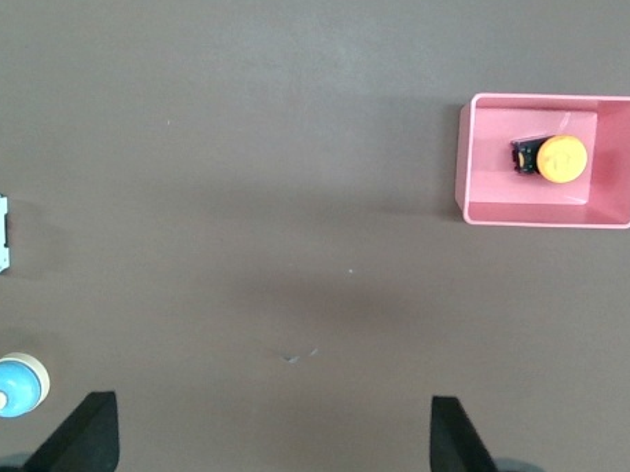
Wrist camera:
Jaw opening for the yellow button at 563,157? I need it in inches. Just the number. 1.6
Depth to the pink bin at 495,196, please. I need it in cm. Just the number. 51.3
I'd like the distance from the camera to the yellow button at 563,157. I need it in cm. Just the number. 42.6
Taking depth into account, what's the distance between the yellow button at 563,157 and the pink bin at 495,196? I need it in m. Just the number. 0.095
